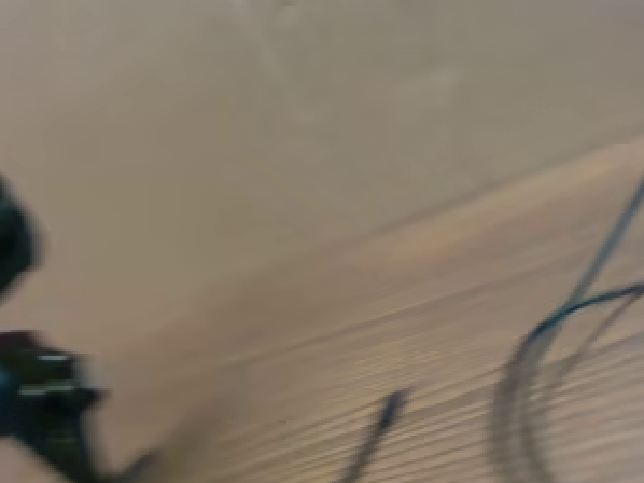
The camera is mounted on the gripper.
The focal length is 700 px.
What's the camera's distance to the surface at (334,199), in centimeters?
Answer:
Its depth is about 70.3 centimeters.
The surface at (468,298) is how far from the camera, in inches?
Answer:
Somewhere near 19.7 inches.
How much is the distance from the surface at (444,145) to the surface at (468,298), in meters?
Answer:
Around 0.188 meters, point to point.
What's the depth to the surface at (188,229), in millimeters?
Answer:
787 millimeters or so.
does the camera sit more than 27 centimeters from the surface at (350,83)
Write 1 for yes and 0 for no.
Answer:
1
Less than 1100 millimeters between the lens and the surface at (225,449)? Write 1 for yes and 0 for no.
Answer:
1
